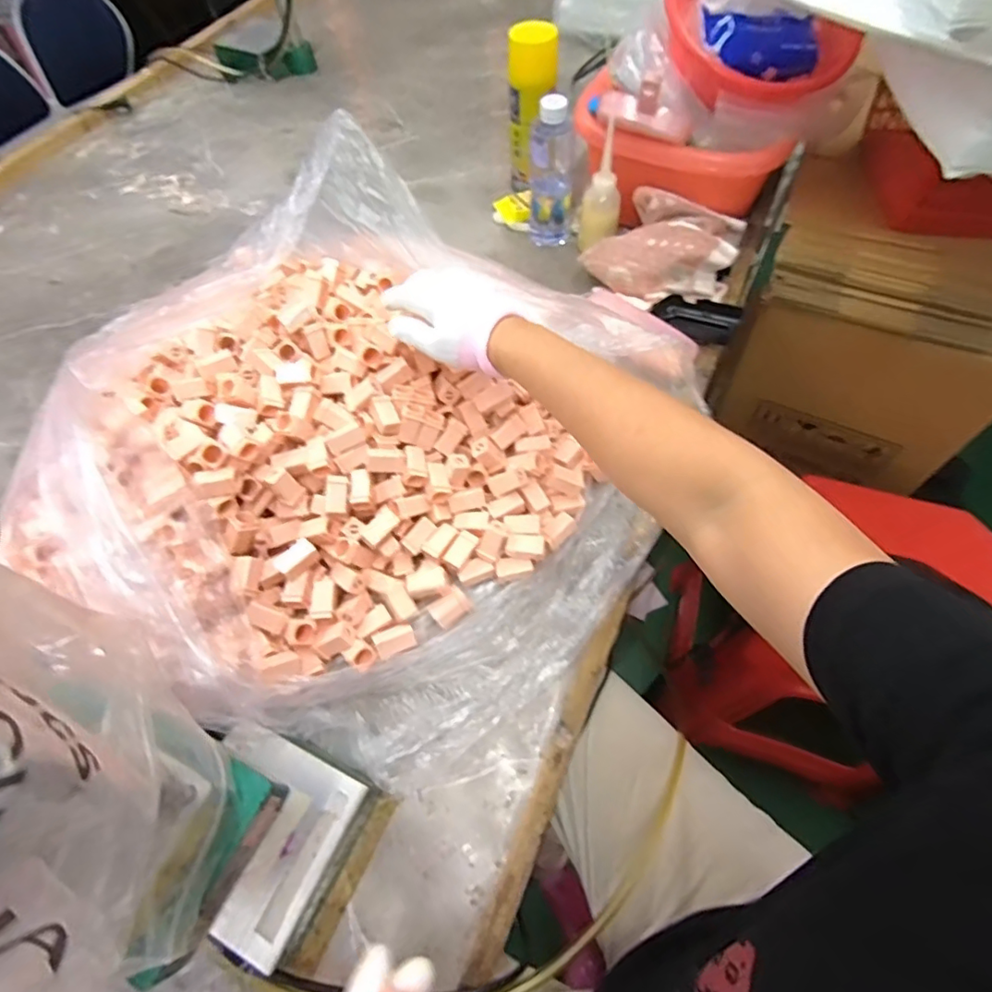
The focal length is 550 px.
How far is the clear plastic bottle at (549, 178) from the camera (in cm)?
73.7
